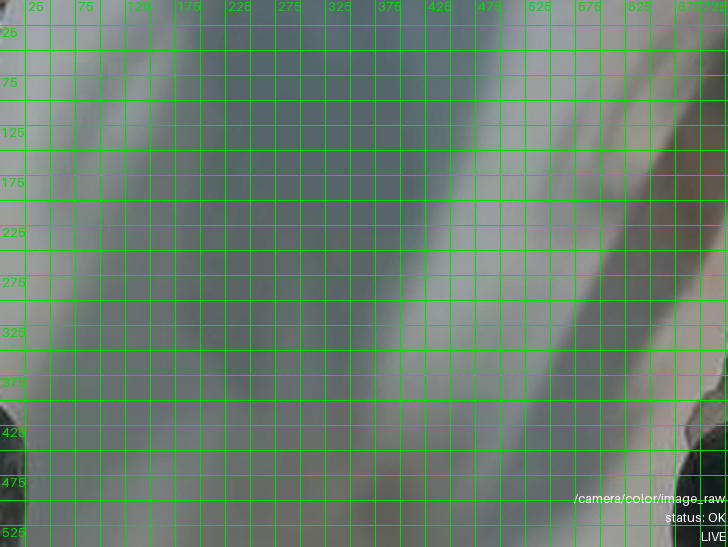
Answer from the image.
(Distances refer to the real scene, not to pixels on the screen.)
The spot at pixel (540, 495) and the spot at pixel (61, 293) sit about 4 inches from each other.
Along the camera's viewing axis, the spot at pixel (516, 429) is 7 inches out.
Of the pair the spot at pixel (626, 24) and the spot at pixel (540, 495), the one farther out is the spot at pixel (540, 495).
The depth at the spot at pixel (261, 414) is 7 inches.
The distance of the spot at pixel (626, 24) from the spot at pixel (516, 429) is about 3 inches.
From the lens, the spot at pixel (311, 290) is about 7 inches away.
